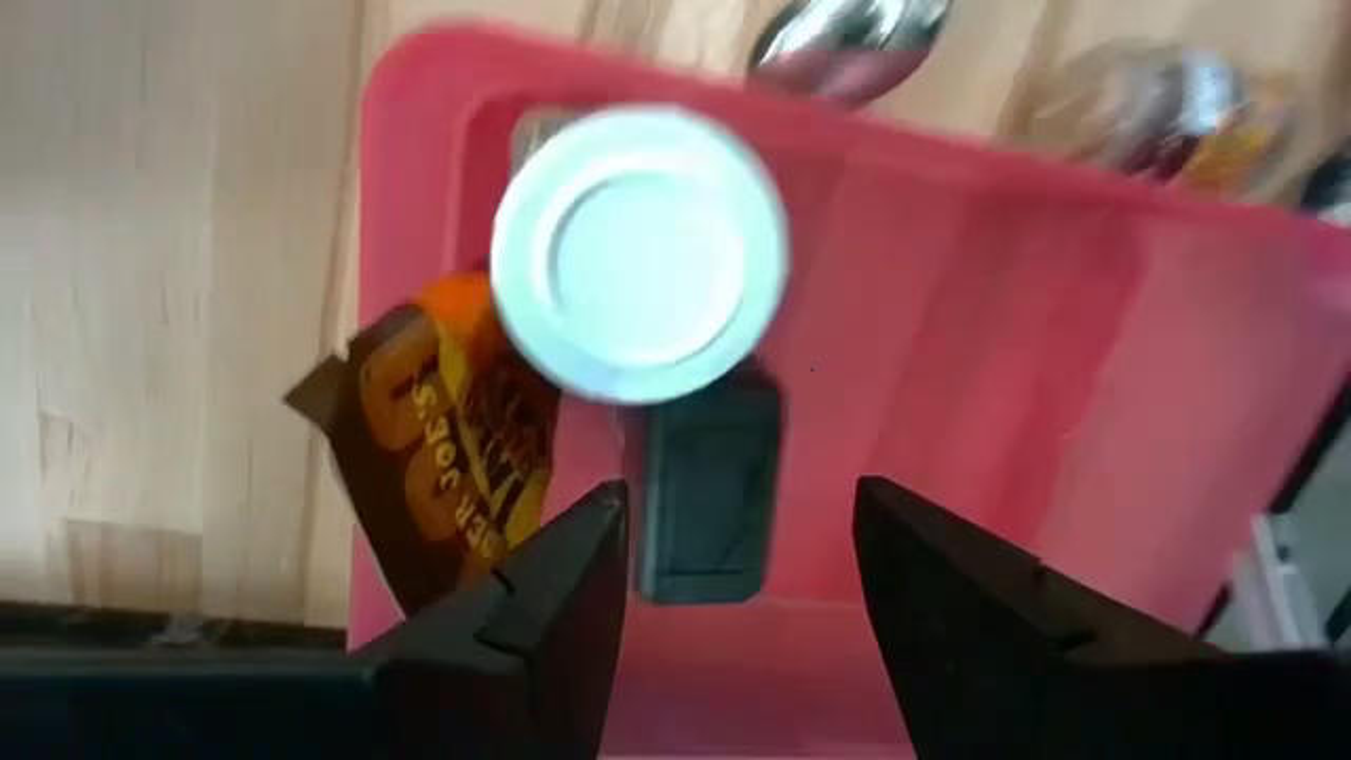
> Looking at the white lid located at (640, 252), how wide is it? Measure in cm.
About 4.4 centimetres.
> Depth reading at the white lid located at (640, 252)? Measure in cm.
About 10.2 centimetres.
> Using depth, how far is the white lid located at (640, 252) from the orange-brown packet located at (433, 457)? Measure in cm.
About 5.1 centimetres.
